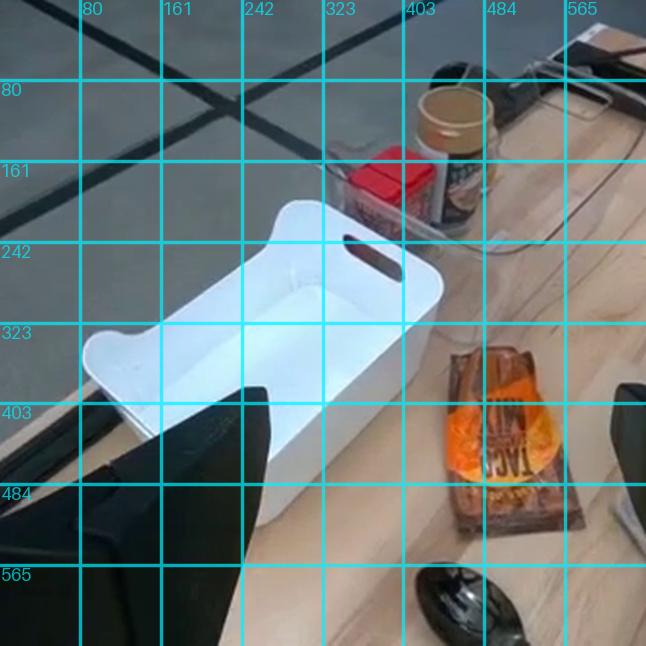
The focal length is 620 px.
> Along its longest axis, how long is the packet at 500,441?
about 12.1 centimetres
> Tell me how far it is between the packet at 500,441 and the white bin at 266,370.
about 17.2 centimetres
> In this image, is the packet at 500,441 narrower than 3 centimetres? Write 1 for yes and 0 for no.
0
